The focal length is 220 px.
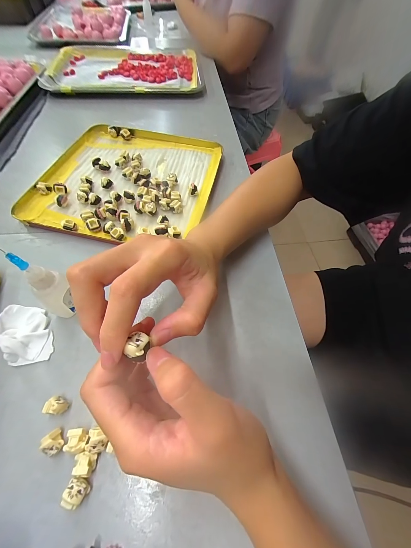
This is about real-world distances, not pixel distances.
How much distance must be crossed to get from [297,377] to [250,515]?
0.366 ft

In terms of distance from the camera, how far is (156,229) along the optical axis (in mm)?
270

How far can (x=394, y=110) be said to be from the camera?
0.22 m

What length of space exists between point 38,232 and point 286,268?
48.69 inches

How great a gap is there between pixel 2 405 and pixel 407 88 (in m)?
0.46

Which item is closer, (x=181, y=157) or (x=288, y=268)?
(x=181, y=157)

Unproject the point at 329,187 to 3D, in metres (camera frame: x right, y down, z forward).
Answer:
(0.163, -0.115, 0.286)

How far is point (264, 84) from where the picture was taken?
745mm

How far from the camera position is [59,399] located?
17.8 centimetres

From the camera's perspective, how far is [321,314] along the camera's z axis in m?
0.36

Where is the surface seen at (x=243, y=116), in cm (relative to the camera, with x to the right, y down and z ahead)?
(14.0, -57.7, 79.1)

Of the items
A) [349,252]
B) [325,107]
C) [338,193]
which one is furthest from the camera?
[325,107]

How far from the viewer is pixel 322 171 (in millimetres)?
272

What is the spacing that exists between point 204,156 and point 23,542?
1.488 feet

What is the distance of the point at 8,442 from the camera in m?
0.17

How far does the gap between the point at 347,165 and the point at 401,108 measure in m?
0.06

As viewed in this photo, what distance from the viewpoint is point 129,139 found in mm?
378

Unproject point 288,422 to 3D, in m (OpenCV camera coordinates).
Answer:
(0.071, 0.128, 0.186)

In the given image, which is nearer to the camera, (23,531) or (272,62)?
(23,531)

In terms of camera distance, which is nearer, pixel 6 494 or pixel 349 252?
pixel 6 494

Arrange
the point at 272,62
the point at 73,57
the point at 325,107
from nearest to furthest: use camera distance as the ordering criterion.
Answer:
the point at 73,57, the point at 272,62, the point at 325,107

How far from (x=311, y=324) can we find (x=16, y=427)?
382 millimetres

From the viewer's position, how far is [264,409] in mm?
191
